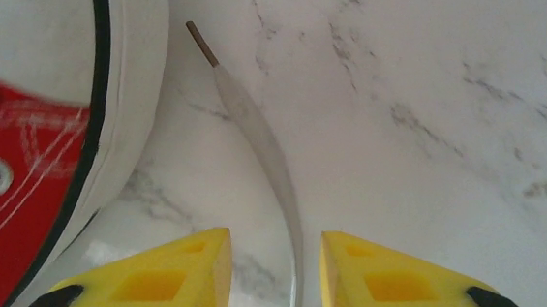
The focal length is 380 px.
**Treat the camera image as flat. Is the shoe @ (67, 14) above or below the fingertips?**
above

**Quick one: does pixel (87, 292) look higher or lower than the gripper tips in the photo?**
lower

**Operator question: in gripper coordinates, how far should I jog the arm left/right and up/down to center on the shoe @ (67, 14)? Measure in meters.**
0.050 meters left, then 0.053 meters up

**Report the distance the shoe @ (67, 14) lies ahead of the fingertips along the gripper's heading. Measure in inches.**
0.8 inches

